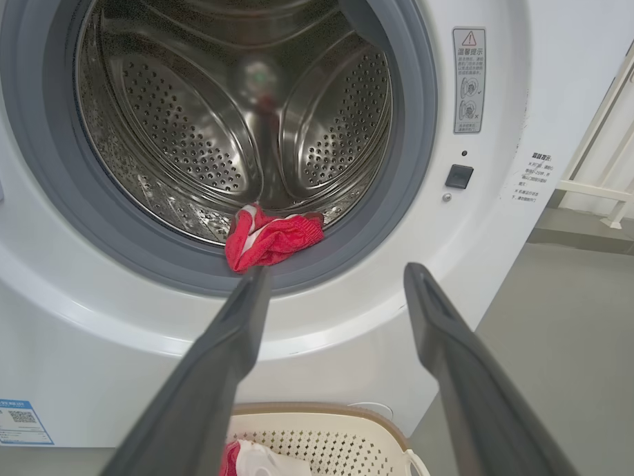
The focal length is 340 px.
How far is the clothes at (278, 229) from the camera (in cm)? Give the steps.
Physical size ~ 11.3 cm
Endpoints: (225, 244), (321, 218)
Size in the image = sqrt((321 - 225)**2 + (244 - 218)**2) = 99 px
Depth = focal length * physical size / size in the image = 340 * 11.3 / 99 = 38.8 cm
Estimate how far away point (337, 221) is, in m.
0.387
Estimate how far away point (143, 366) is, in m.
0.377
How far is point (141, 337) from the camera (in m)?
0.366
